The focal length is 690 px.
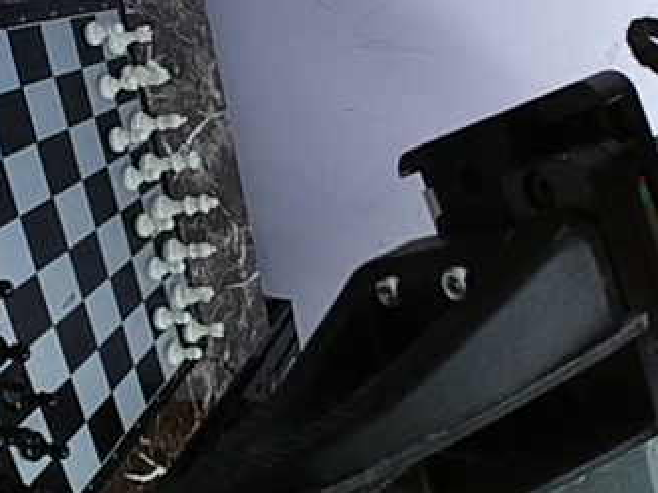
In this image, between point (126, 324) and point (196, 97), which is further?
point (196, 97)

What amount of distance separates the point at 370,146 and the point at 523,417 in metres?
0.63

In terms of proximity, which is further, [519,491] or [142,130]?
[142,130]

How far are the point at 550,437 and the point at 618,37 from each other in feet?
2.10

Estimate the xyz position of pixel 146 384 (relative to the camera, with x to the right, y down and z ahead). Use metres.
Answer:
(-0.118, 0.093, 0.443)

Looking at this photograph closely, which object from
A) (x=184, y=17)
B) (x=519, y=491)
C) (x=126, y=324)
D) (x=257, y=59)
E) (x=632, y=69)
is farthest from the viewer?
(x=257, y=59)

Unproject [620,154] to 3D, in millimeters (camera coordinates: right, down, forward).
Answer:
(53, -15, 118)

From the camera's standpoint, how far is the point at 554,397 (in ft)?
0.39

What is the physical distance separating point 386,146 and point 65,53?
417mm

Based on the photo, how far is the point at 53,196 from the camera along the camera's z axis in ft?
1.17

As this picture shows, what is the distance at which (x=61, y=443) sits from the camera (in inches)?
13.66

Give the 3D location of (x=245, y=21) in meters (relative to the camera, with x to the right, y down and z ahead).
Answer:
(-0.087, -0.243, 0.720)

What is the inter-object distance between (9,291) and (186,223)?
268mm

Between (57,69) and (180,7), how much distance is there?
0.24m

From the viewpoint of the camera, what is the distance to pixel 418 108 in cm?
71.3

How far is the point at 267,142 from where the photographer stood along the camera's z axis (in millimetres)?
756

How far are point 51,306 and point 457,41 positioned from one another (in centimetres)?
50.0

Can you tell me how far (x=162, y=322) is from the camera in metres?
0.46

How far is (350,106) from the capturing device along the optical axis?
726 mm

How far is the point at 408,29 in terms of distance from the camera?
0.69 meters

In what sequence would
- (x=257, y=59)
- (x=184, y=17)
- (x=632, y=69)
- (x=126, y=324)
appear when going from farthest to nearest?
1. (x=257, y=59)
2. (x=632, y=69)
3. (x=184, y=17)
4. (x=126, y=324)

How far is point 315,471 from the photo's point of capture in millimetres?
100

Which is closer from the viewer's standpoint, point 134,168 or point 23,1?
point 23,1
